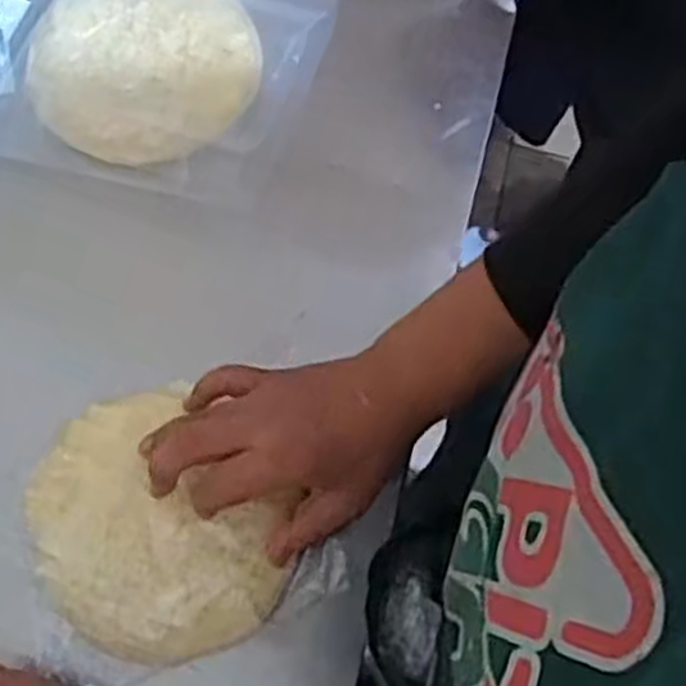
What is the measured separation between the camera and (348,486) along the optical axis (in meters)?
0.47

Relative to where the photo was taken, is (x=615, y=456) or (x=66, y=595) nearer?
(x=615, y=456)

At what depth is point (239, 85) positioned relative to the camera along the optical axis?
58.5cm

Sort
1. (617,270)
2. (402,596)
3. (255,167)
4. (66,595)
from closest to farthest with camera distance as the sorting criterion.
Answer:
(617,270) → (402,596) → (66,595) → (255,167)

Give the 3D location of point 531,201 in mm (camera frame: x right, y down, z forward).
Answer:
(280, -217, 1398)

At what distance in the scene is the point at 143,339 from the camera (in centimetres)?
56.0

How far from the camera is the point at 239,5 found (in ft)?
1.99

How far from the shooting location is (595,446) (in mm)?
255

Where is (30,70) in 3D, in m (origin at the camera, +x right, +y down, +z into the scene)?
(-0.205, -0.179, 0.580)

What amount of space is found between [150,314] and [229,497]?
0.15m

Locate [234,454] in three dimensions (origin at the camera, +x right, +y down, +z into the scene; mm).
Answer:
(-55, 54, 465)

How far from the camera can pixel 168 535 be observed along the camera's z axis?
497 millimetres

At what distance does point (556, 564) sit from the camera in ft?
0.84

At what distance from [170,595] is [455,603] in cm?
21.1

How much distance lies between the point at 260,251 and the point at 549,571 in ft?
1.14

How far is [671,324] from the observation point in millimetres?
260

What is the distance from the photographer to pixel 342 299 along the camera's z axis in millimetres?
571

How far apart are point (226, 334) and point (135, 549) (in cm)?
14.0

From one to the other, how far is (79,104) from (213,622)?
1.053 ft

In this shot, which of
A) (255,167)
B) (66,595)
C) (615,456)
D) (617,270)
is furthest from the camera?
(255,167)

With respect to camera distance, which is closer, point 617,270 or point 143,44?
point 617,270

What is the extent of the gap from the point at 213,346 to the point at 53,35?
0.769 feet
